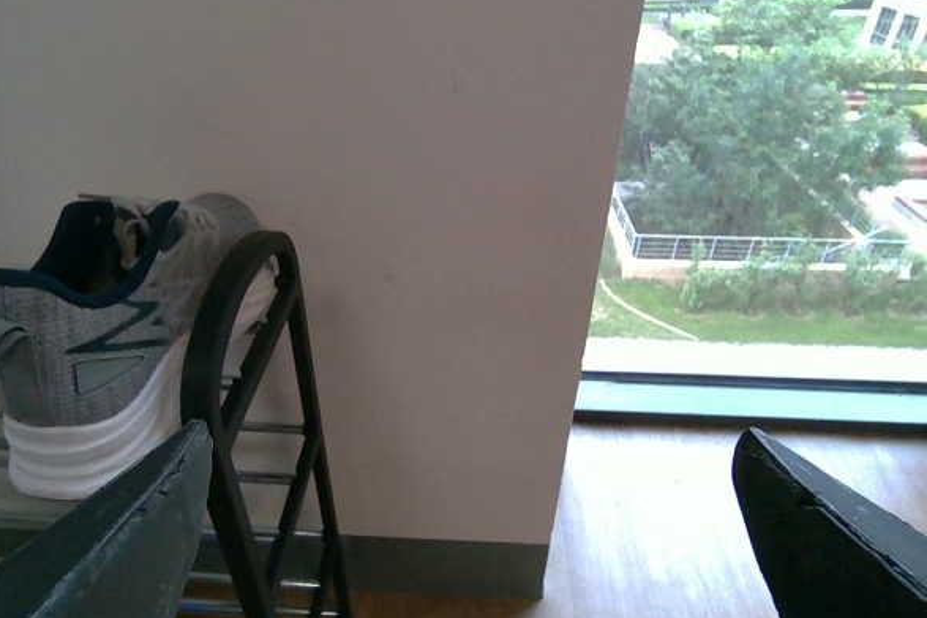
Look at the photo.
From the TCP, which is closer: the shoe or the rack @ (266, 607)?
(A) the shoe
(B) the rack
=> (A) the shoe
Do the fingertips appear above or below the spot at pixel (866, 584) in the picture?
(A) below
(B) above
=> (B) above
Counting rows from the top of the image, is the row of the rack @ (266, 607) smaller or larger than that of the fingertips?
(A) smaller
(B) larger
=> (B) larger
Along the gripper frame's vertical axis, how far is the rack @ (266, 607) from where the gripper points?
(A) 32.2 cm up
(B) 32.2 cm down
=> (B) 32.2 cm down
